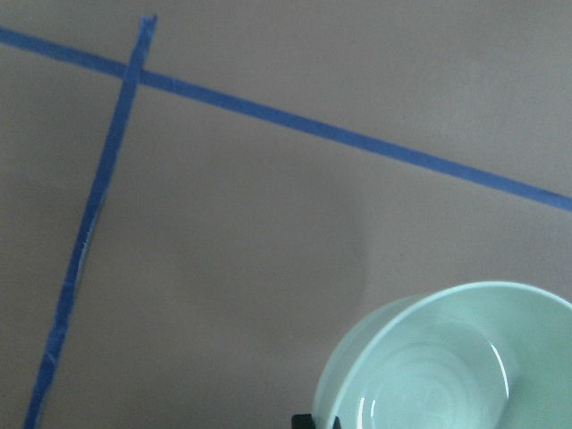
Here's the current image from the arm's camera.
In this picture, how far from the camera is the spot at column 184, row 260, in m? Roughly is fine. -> 0.26 meters
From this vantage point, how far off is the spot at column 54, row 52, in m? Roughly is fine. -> 0.26 meters
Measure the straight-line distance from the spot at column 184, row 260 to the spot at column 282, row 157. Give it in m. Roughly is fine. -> 0.09 meters
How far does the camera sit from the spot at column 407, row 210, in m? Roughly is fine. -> 0.28 meters
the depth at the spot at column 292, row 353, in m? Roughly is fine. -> 0.27 meters
